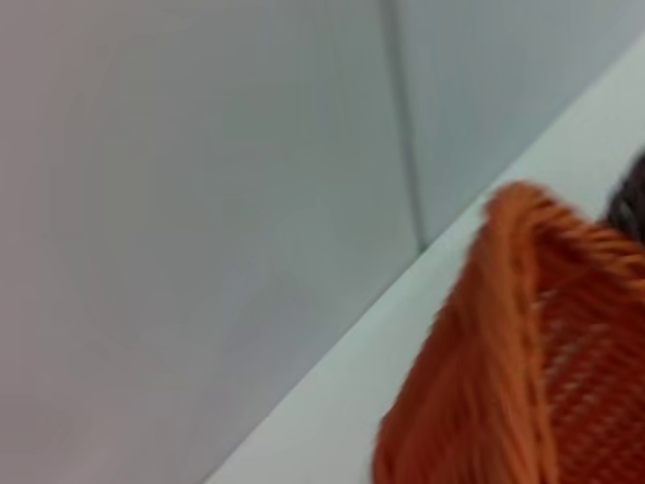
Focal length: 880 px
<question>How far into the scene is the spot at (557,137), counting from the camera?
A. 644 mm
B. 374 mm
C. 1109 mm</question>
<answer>A</answer>
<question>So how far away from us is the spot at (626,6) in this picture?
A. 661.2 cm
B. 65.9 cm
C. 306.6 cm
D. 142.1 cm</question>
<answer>B</answer>
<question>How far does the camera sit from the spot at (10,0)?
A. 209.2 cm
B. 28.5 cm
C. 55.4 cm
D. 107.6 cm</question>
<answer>B</answer>
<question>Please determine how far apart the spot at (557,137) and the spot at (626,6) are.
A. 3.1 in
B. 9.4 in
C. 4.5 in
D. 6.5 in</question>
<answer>C</answer>
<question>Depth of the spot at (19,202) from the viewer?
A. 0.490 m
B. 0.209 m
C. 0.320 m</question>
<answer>C</answer>
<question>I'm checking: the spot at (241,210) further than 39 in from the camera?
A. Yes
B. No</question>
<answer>B</answer>
